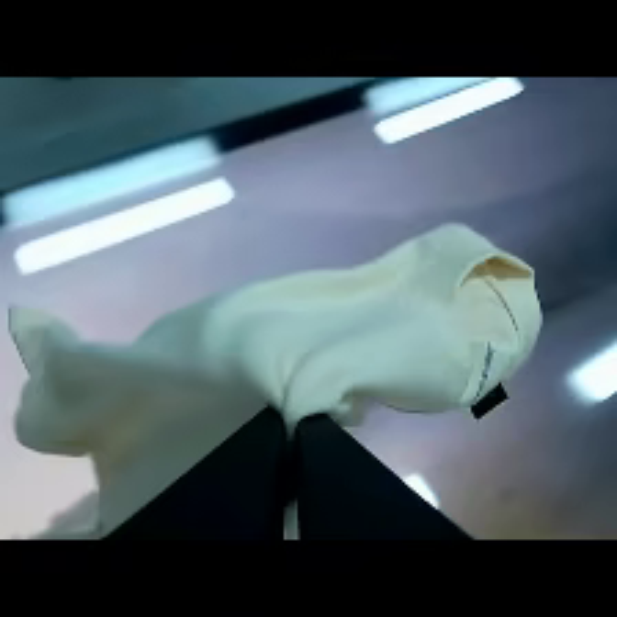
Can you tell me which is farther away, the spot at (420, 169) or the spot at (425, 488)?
the spot at (420, 169)
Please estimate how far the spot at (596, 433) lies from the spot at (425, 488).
21.3 centimetres
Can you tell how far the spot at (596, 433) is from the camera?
70.2 centimetres
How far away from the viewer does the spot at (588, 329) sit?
78.3 centimetres
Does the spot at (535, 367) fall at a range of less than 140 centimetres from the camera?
yes
